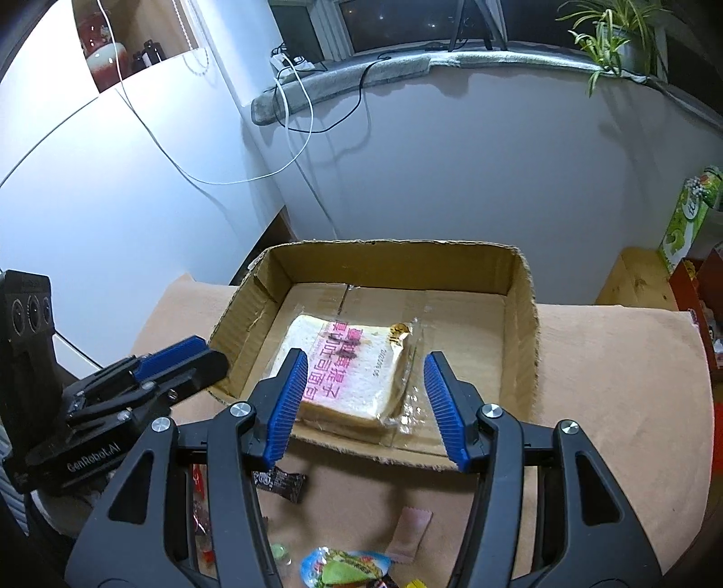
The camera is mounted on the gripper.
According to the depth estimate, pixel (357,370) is 202mm from the camera.
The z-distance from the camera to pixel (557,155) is 419mm.
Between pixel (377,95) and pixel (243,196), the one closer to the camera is pixel (377,95).
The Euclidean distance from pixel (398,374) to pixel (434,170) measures 495mm.
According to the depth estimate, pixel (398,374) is 198mm from the camera.
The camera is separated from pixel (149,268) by 401mm.
